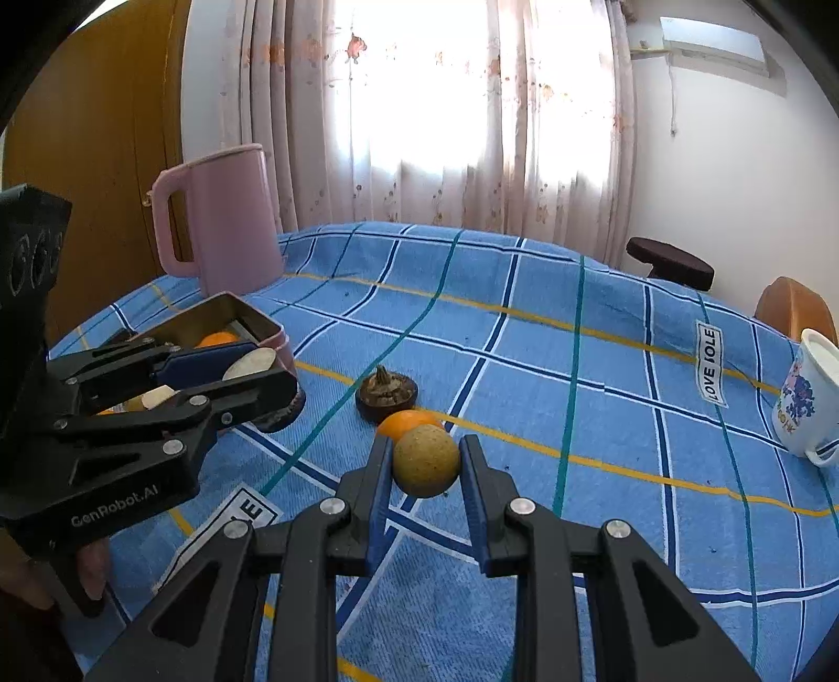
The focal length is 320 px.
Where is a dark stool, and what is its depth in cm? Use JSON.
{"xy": [671, 264], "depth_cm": 136.1}
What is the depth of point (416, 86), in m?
0.86
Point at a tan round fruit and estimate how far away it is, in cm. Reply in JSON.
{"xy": [426, 455], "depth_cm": 10.7}
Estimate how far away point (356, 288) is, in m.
0.38
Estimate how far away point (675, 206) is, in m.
1.53
